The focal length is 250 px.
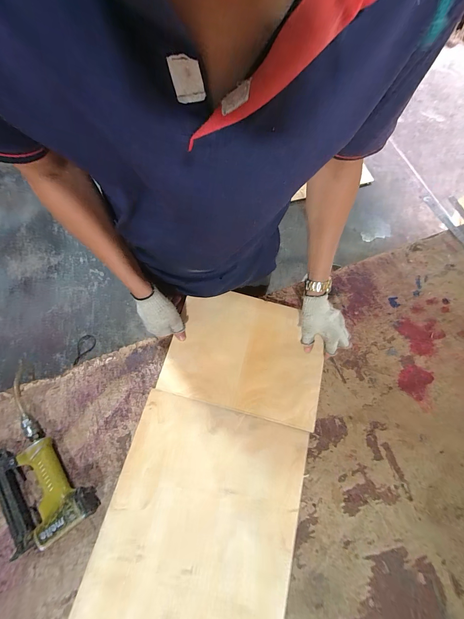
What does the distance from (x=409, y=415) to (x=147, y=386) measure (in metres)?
0.57

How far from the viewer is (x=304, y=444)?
49.9cm

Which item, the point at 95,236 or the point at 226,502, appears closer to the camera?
the point at 95,236

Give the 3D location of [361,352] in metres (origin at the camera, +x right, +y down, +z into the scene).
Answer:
(0.309, 0.103, 0.585)

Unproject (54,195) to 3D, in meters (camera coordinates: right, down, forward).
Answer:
(-0.254, -0.163, 0.351)

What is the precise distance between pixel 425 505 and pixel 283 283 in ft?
3.78

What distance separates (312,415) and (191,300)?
0.37 metres

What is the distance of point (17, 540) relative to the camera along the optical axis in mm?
403

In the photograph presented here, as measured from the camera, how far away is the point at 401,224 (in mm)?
1597

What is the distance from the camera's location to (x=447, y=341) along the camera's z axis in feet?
2.01

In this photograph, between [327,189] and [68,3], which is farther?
[327,189]

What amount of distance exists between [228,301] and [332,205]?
0.29m

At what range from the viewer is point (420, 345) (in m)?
0.61

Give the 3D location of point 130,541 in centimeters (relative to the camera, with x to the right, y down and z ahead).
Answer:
(-17.8, 40.9, 43.2)

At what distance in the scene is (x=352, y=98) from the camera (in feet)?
0.68

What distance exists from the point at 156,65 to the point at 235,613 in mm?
707

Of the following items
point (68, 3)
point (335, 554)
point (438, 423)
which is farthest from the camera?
point (438, 423)

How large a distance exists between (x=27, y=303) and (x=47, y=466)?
1135mm

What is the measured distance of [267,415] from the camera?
20.25 inches

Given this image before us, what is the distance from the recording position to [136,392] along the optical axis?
524mm

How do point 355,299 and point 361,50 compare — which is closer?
point 361,50

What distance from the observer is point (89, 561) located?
1.372 feet

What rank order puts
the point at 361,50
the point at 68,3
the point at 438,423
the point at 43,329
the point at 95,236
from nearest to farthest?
the point at 68,3, the point at 361,50, the point at 95,236, the point at 438,423, the point at 43,329
